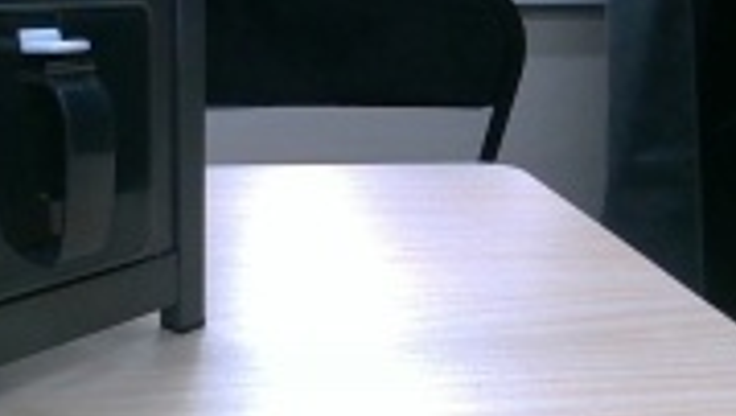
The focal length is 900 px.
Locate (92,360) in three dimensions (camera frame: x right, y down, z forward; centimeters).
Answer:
(-9.7, 5.4, 30.5)

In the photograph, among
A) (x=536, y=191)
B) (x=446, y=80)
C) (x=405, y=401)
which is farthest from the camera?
(x=446, y=80)

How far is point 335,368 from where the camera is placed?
0.307 metres

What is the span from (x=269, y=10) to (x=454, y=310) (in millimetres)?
677

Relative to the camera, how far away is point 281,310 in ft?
1.176

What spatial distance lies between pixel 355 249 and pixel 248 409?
16.9 cm

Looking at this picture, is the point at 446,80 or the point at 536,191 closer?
the point at 536,191

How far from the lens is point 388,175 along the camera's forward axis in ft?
1.938

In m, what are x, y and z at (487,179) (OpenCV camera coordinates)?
(0.075, -0.018, 0.594)

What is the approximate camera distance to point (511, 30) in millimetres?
1062

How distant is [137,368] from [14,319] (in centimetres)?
5.9

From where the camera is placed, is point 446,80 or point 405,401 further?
point 446,80

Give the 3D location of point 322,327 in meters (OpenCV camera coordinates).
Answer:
(-0.018, 0.046, 0.344)

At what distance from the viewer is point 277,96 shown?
1028 millimetres

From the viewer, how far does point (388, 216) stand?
497 mm

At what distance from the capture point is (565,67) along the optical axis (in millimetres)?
1726

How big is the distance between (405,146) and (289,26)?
1.709 ft

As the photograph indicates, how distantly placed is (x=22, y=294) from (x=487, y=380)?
153mm

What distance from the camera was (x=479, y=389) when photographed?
30.0 centimetres

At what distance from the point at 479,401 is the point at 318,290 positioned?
0.109 meters

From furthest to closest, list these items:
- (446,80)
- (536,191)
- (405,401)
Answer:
(446,80) > (536,191) > (405,401)

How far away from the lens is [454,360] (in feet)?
1.052
